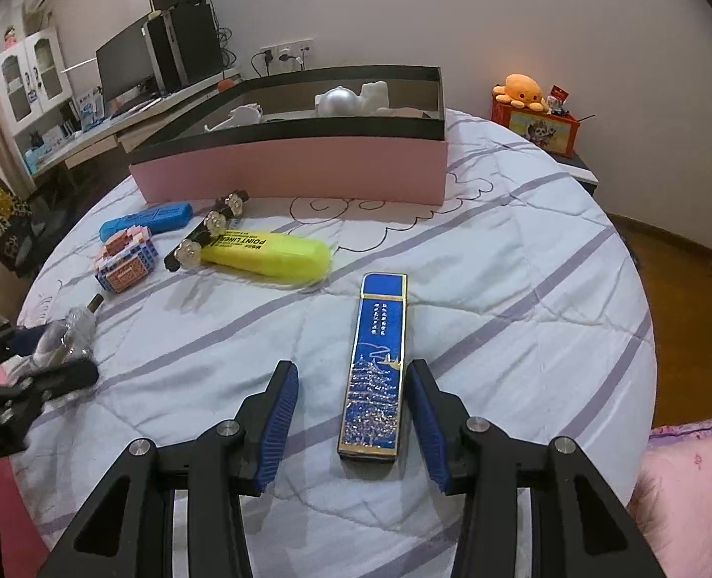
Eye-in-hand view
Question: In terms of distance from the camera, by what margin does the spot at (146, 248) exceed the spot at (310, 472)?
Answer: About 77mm

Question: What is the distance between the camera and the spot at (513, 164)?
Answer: About 224mm

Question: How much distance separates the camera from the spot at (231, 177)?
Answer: About 212mm

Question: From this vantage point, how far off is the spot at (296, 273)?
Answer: About 153mm

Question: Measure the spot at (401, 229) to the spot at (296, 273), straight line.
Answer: About 67mm

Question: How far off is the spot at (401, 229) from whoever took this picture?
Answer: About 177mm

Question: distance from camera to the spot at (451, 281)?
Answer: About 146mm

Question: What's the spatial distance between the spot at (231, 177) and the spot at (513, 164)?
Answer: About 232mm

